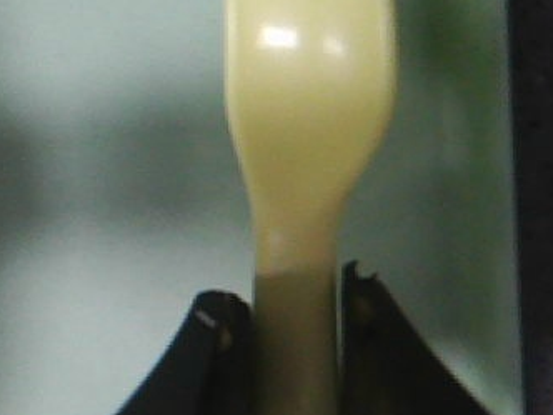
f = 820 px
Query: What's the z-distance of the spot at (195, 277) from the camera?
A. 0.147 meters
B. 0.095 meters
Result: A
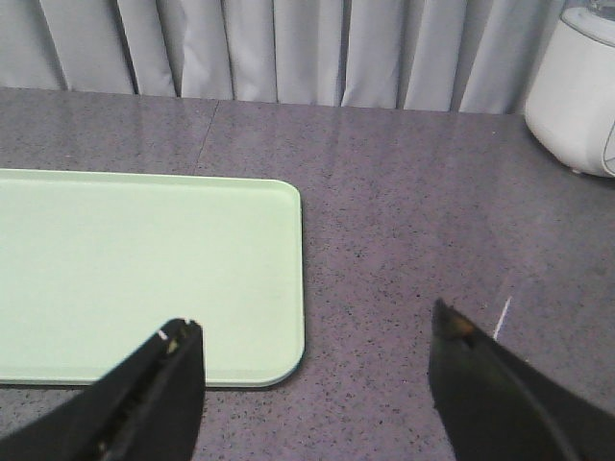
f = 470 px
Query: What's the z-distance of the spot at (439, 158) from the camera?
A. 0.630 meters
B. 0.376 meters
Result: A
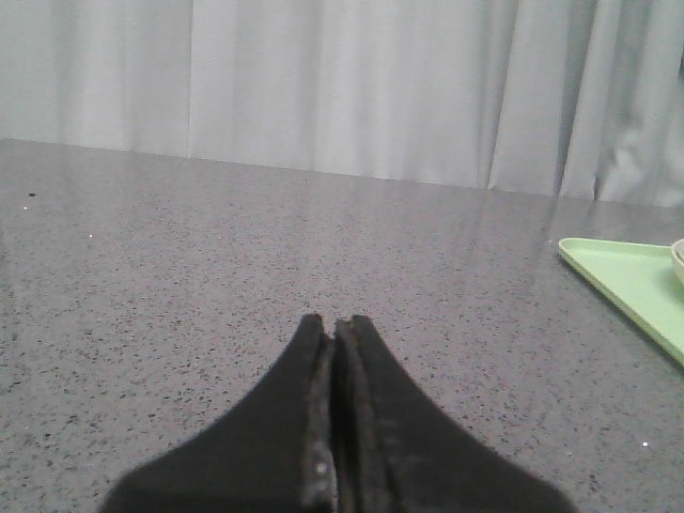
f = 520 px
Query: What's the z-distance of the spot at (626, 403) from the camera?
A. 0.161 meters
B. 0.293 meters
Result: B
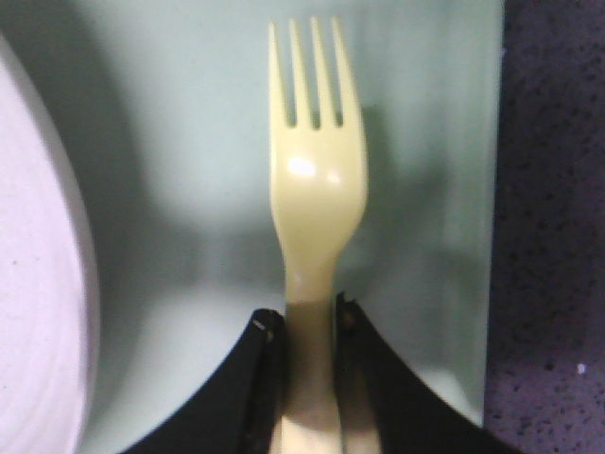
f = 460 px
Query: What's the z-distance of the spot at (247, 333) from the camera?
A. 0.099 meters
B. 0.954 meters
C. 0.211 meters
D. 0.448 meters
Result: A
